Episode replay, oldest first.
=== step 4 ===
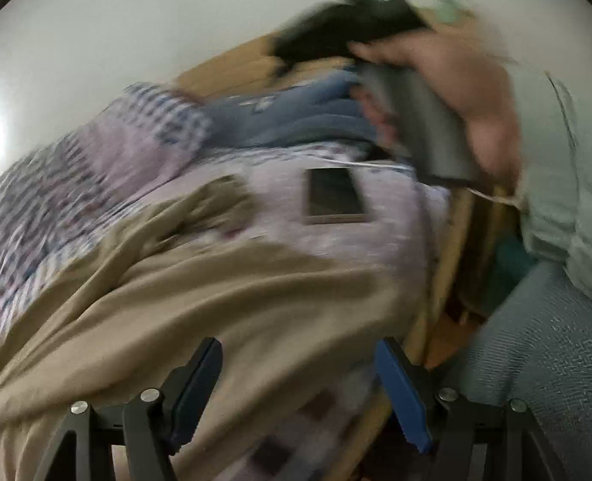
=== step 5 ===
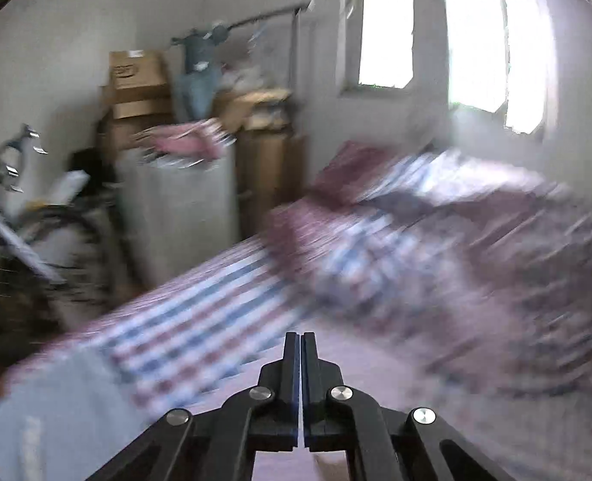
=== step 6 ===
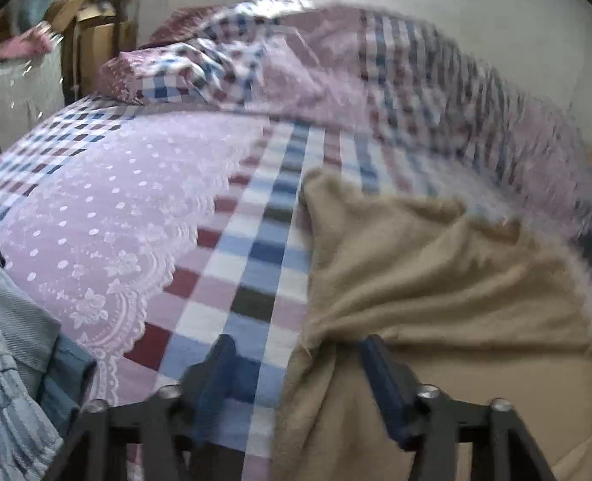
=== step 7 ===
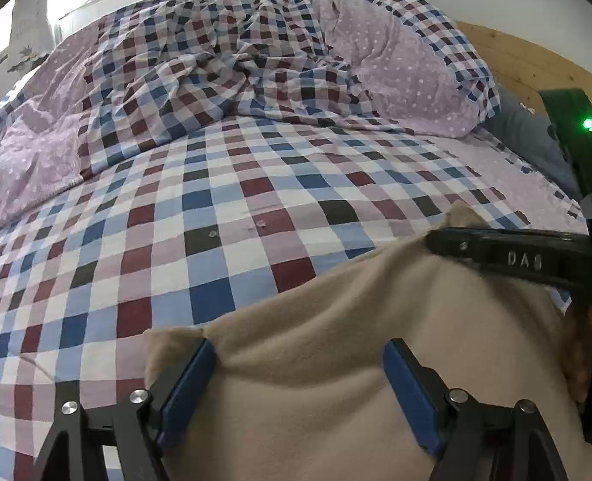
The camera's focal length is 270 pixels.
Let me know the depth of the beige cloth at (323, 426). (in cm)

8.6 cm

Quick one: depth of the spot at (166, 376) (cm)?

7.7 cm

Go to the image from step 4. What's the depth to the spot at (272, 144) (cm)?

67.5 cm

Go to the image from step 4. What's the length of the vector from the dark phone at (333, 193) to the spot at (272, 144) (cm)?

34.7 cm

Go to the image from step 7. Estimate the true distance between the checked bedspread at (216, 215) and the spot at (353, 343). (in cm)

13.6 cm

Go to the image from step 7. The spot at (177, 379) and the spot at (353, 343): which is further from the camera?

the spot at (353, 343)

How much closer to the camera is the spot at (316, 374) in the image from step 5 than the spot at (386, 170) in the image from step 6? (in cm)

27.5 cm

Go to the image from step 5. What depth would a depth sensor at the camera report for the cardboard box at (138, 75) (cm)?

89.2 cm

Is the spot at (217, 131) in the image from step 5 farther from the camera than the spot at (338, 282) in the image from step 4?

yes

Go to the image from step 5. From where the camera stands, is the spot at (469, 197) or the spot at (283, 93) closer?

the spot at (469, 197)

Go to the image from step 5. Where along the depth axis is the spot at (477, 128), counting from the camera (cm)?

81.8 cm

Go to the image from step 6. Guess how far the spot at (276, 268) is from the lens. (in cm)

18.2 cm

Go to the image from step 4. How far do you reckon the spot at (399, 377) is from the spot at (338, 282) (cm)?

15.5 cm

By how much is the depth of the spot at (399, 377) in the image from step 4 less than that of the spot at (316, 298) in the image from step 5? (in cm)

46.5 cm

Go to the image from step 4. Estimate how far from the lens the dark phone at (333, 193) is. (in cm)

40.6 cm

